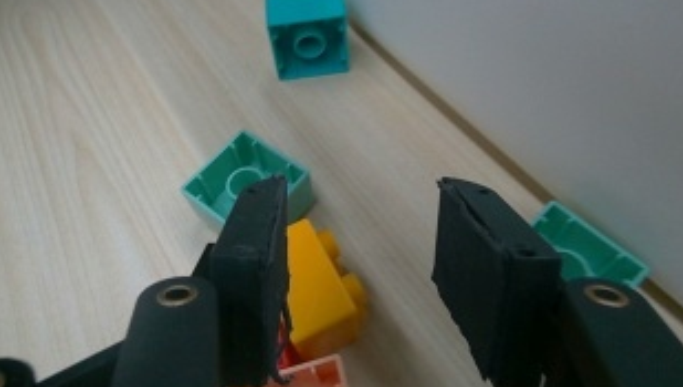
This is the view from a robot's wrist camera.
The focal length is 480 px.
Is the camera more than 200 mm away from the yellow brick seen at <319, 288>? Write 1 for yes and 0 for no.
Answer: 0
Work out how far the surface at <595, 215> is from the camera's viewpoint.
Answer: Its depth is about 150 mm.
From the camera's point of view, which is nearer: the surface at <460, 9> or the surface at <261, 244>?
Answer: That would be the surface at <261, 244>.
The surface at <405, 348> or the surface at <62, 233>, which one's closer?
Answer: I'd say the surface at <405, 348>.
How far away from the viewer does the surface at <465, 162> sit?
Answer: About 185 mm.
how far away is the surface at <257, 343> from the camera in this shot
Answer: Looks like 75 mm.
